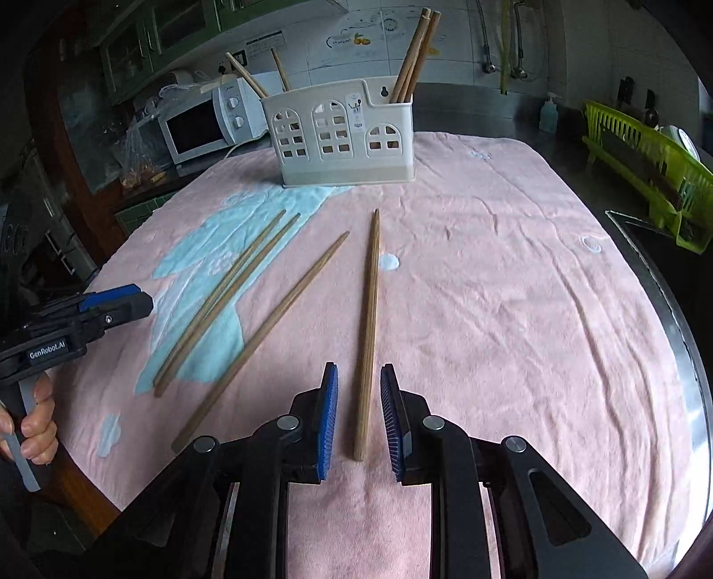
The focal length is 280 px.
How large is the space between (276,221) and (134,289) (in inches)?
6.99

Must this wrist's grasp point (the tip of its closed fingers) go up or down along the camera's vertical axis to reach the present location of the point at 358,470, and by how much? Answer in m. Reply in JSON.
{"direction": "down", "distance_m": 0.051}

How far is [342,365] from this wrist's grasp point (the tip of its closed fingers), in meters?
0.043

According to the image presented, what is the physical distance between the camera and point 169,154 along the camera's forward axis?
91.6 cm

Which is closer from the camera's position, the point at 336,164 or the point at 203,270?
the point at 203,270

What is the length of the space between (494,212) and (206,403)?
32.2 centimetres

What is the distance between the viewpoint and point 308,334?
0.626 feet

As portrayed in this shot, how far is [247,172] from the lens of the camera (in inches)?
18.86

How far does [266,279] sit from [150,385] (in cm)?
14.3

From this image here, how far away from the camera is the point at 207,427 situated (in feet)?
0.487

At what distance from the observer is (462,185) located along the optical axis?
31.1 centimetres

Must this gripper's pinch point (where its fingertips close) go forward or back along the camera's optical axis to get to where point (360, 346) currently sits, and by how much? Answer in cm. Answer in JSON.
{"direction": "forward", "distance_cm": 4.9}

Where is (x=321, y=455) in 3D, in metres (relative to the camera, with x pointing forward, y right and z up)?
(0.069, -0.009, -0.043)

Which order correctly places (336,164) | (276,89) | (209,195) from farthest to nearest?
(276,89)
(209,195)
(336,164)

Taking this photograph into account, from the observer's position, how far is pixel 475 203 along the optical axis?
27.8 cm

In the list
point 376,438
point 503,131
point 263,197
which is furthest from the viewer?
point 503,131

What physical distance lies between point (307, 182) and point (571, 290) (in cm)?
34.8

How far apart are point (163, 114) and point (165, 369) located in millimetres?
1102

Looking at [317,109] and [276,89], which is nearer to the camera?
[317,109]

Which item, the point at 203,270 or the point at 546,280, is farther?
the point at 203,270

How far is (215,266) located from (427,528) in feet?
0.958

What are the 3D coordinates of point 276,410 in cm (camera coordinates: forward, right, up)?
(15.4, -4.9, -6.6)

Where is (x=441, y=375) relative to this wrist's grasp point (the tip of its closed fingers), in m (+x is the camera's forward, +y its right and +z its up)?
(0.026, 0.050, -0.007)

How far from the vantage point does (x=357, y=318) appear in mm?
193

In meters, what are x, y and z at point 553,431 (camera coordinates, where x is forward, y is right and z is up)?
(0.115, 0.114, -0.074)

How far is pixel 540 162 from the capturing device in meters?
0.375

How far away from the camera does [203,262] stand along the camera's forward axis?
0.277 m
